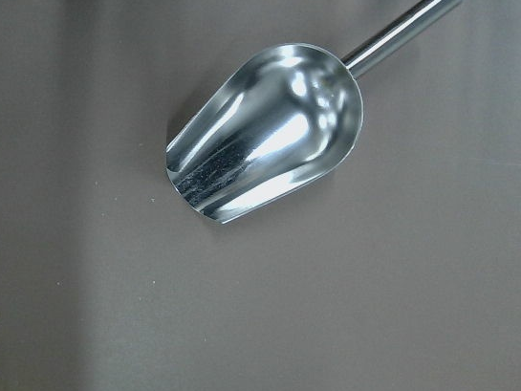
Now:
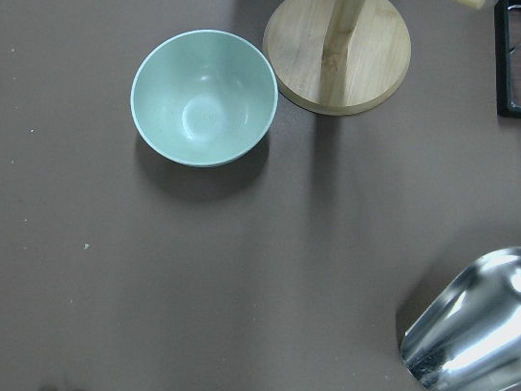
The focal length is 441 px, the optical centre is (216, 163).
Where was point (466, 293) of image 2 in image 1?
[243, 94]
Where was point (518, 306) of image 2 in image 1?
[295, 111]
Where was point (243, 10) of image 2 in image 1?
out of view
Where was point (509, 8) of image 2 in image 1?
out of view
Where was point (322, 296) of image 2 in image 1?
[78, 112]
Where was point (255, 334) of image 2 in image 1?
out of view
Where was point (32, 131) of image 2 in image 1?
out of view
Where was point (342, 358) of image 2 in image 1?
[103, 182]
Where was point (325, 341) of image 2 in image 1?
[82, 165]
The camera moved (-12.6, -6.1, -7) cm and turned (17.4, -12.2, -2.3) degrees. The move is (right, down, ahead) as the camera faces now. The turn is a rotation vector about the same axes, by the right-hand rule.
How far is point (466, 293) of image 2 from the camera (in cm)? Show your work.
In image 1: (243, 94)
Lens distortion: small
Corrected for the turn = (243, 94) rotated by (-17.4, 12.2, 2.3) degrees = (341, 233)
Shift in x = 341 - 466 = -125 px
Pixels from centre = 341 - 216 = 125 px
Depth = (focal length · move right - pixels from centre · move ahead) / shift = (441 · (-12.6) - 125 · (-7)) / (-125) = (-5556.6 - (-875)) / (-125) = -4681.6 / (-125) = 37.5 cm
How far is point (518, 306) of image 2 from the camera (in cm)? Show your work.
In image 1: (295, 111)
Lens distortion: small
Corrected for the turn = (295, 111) rotated by (-17.4, 12.2, 2.3) degrees = (399, 253)
Shift in x = 399 - 518 = -119 px
Pixels from centre = 399 - 216 = 183 px
Depth = (focal length · move right - pixels from centre · move ahead) / shift = (441 · (-12.6) - 183 · (-7)) / (-119) = (-5556.6 - (-1281)) / (-119) = -4275.6 / (-119) = 35.9 cm
